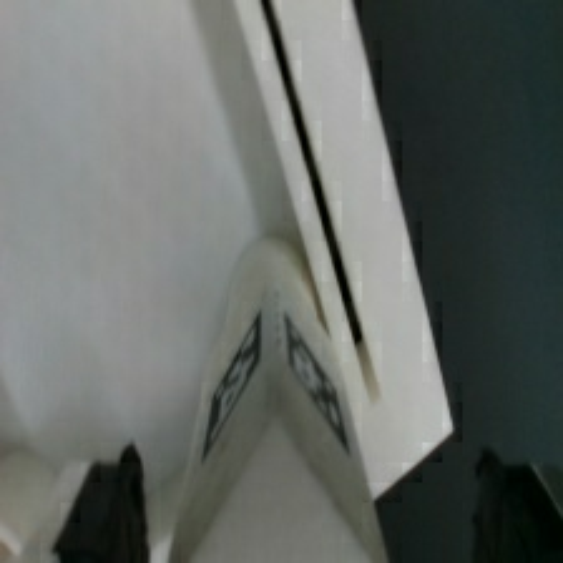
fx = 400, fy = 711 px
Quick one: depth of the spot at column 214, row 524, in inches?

3 inches

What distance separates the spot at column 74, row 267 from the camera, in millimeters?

150 millimeters

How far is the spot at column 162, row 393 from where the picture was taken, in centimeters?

16 centimeters

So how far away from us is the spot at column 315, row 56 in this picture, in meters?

0.12 meters

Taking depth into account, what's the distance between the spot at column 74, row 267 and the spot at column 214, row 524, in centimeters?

11 centimeters

